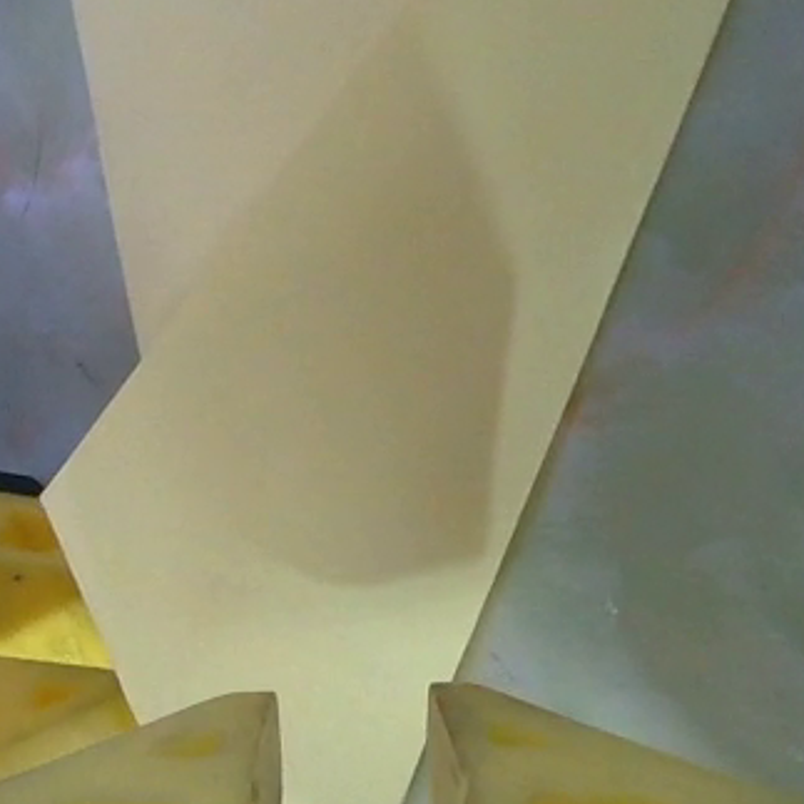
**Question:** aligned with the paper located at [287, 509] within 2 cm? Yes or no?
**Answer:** Yes.

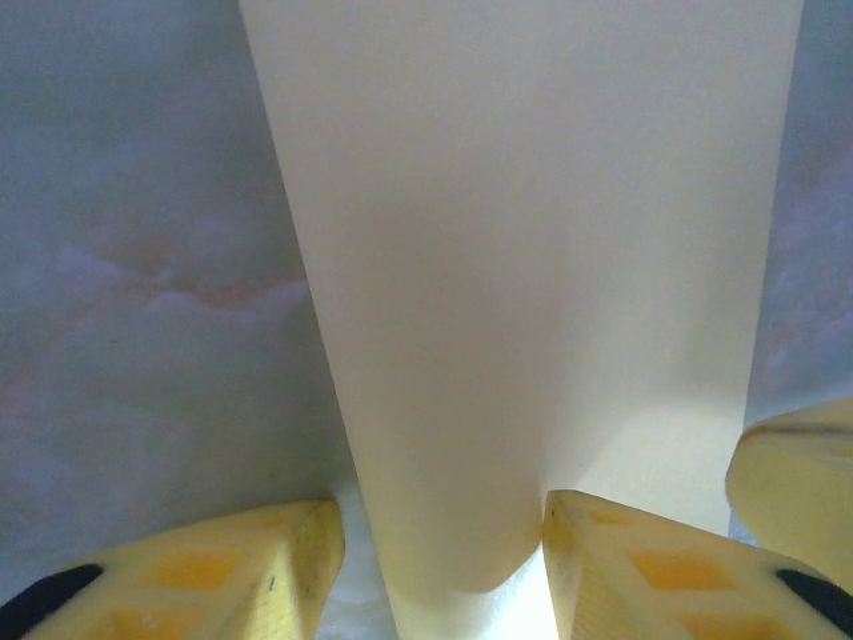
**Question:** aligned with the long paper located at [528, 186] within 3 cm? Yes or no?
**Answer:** No.

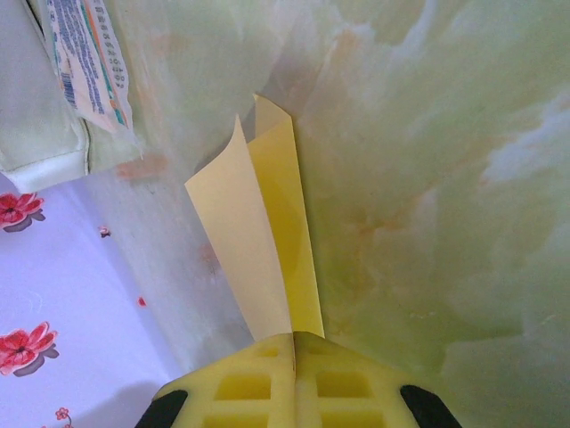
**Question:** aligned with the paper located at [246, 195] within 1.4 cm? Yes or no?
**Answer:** No.

